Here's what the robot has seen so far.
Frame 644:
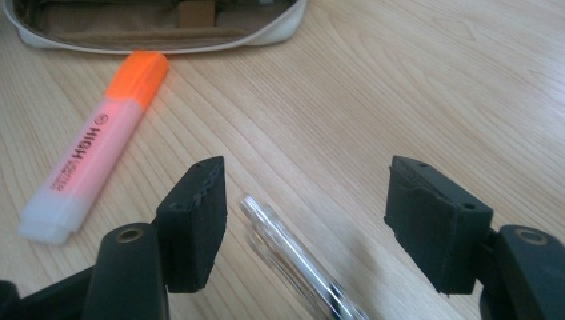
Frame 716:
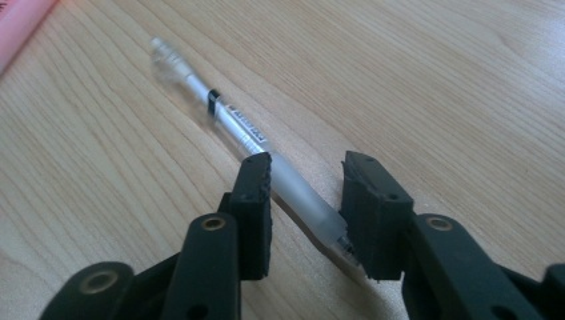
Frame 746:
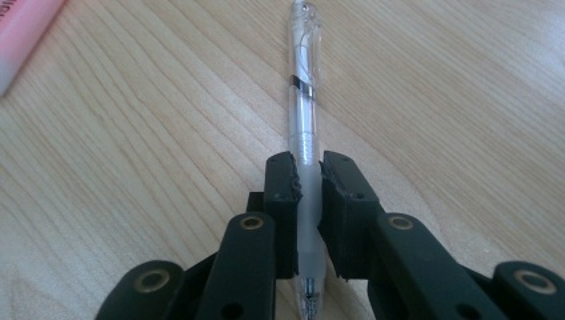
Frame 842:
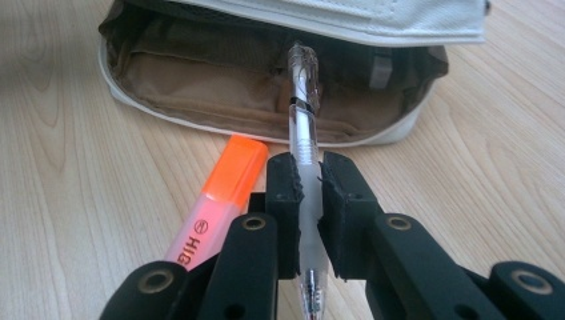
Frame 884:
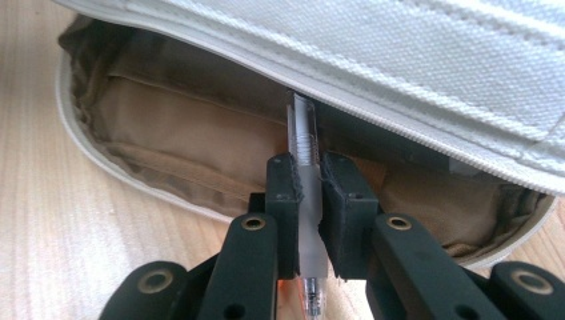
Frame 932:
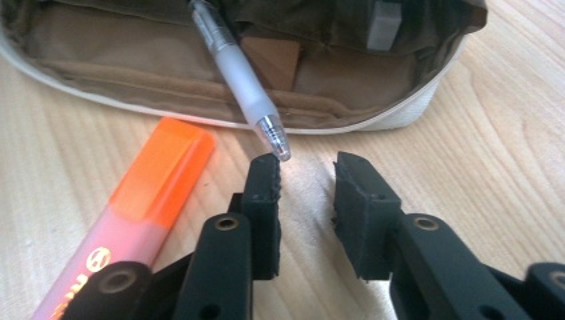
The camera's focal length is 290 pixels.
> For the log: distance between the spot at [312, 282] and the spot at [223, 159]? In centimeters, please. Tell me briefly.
Roughly 5.9 cm.
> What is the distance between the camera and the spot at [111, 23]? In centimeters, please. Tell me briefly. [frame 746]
The depth is 15.3 cm.
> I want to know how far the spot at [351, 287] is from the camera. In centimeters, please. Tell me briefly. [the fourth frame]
I'd estimate 13.9 cm.
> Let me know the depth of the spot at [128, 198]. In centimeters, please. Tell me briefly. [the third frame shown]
Maybe 11.5 cm.
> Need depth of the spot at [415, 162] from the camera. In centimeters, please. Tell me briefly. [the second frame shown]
I'd say 11.7 cm.
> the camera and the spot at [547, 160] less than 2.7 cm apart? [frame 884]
no
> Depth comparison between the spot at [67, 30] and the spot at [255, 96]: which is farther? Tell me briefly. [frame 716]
The spot at [67, 30] is deeper.
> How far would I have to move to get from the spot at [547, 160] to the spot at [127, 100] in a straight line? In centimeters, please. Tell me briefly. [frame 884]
Roughly 15.8 cm.
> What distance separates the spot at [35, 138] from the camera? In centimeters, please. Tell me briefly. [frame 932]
Roughly 13.1 cm.
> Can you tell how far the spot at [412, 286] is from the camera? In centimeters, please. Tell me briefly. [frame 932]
Approximately 6.2 cm.
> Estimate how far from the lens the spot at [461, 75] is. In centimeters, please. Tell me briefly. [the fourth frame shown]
Roughly 19.6 cm from the viewpoint.
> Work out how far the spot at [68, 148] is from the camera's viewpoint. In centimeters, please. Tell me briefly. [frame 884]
Roughly 14.4 cm.
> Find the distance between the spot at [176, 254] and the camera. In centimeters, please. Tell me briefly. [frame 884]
The spot at [176, 254] sits about 12.1 cm away.
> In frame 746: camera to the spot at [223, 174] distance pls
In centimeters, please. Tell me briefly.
The camera is 11.7 cm from the spot at [223, 174].
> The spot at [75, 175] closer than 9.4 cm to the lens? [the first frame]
no
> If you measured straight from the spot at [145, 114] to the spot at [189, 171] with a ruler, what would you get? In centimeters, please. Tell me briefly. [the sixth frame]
Close to 4.4 cm.
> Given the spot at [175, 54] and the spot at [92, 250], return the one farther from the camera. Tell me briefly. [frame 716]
The spot at [175, 54] is further away.
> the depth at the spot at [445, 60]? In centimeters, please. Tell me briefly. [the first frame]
Looks like 18.3 cm.
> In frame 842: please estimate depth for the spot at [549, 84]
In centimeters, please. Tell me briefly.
Maybe 18.7 cm.
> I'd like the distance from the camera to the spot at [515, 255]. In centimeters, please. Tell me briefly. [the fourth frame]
It's roughly 14.1 cm from the lens.
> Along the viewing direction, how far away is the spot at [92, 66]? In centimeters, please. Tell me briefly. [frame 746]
The camera is 14.2 cm from the spot at [92, 66].
